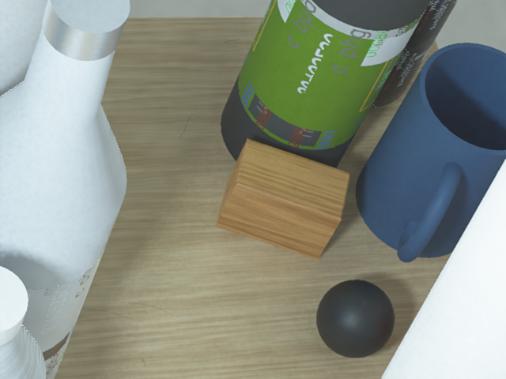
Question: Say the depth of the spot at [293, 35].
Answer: 879 mm

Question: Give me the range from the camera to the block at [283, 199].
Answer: 913 mm

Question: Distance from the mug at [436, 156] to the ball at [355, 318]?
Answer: 98 mm

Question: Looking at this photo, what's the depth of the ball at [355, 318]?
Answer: 891 mm

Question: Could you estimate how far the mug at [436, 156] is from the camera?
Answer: 901 mm

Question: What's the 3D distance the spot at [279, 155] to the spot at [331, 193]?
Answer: 36 mm

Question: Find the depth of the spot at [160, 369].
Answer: 888 mm

